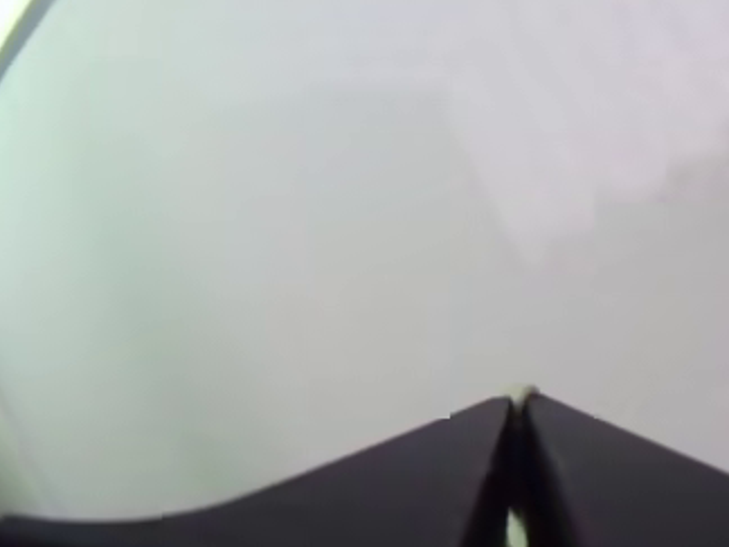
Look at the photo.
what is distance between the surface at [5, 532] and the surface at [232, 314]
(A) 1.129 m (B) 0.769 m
B
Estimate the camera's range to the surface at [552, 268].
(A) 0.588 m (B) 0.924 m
A
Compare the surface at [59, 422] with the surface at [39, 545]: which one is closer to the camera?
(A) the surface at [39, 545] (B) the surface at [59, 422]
A
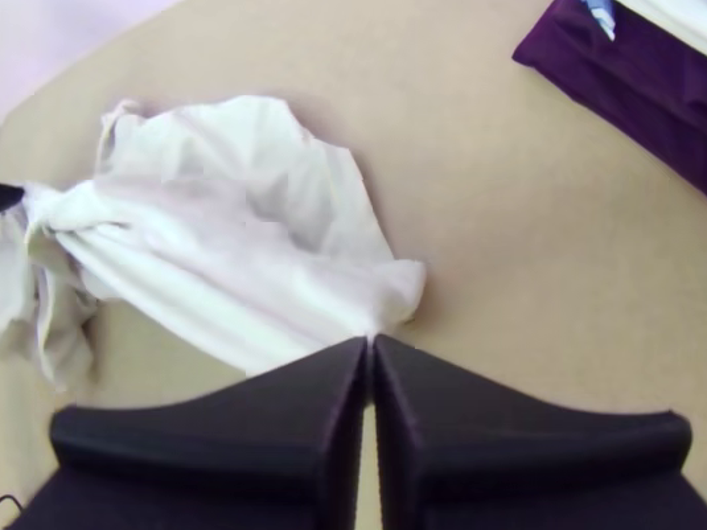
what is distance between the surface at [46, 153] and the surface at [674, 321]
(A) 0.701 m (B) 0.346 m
A
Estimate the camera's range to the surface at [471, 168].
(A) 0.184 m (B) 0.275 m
B
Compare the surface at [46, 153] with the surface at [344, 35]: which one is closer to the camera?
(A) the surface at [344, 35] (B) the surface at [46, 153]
A
